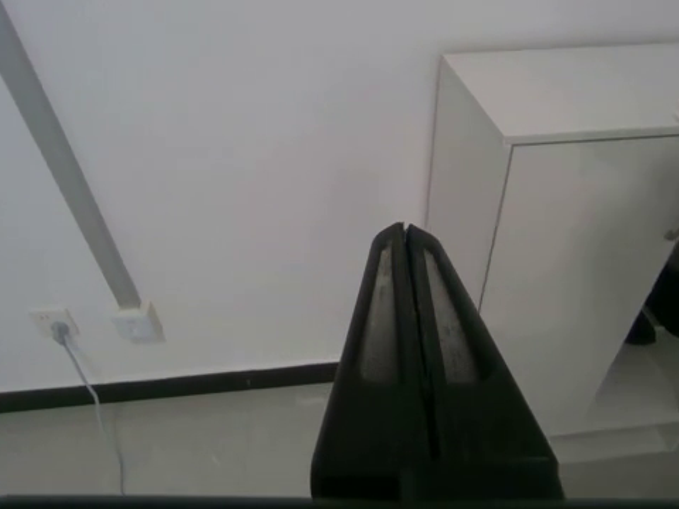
Verify: the spot at pixel <88, 290> has smaller depth from the camera than the spot at pixel <204, 437>. Answer: yes
Where along the depth axis is the spot at pixel <225, 389>, counting from the camera (inches)? Roughly is fine. Digits only. Answer: 42
Which of the spot at pixel <617, 291> and the spot at pixel <253, 255> is at the front, depth-wise? Answer: spot at pixel <617, 291>
How far do you reckon the spot at pixel <617, 291> is from the spot at pixel <253, 255> (inches)? Roughly is fine. Digits only. Answer: 23
So how far away from us is the spot at pixel <152, 249> in this picture (inches)? Roughly is fine. Digits only. Answer: 33
What's the z-distance of the spot at pixel <219, 45> from the camera (inches)? Roughly is fine. Digits only. Answer: 25
